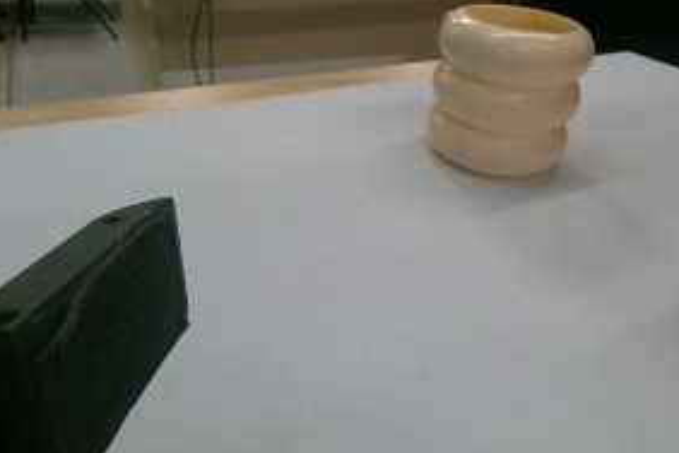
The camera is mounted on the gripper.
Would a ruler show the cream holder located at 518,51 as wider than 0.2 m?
no
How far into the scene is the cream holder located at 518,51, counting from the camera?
0.316 m
